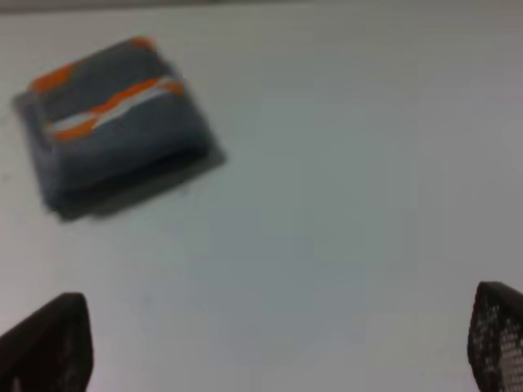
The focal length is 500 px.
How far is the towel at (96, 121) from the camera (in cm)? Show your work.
Real size: about 16.7 cm
Endpoints: (30, 148), (184, 88)
Size in pixels = sqrt((184 - 30)^2 + (148 - 88)^2) = 165 px
Depth = focal length * real size / size in pixels = 500 * 16.7 / 165 = 50.6 cm
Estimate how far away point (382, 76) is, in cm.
57.0
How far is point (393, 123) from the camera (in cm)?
53.1
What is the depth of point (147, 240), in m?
0.46
